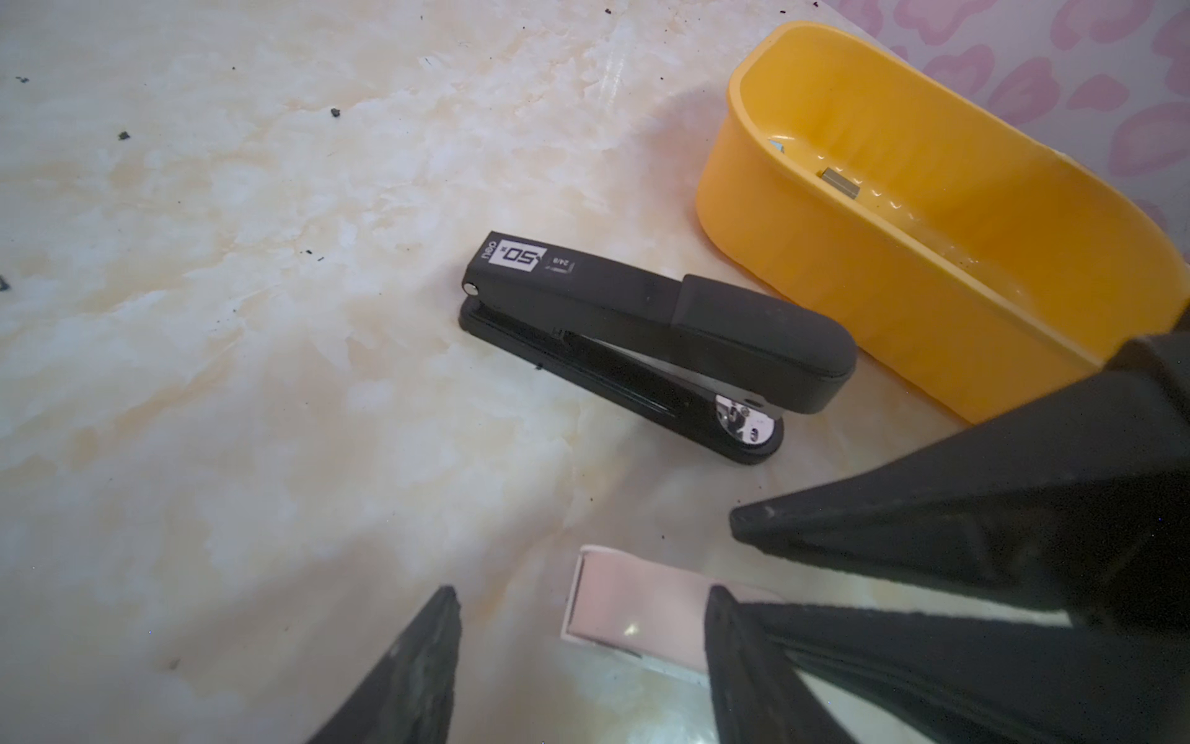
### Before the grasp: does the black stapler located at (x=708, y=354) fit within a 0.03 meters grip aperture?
nope

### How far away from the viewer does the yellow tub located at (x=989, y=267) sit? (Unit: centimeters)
28.1

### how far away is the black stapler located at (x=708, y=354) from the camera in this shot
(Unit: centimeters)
14.7

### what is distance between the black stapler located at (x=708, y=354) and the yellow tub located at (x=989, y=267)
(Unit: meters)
0.274

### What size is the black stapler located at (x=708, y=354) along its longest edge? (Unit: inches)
5.5

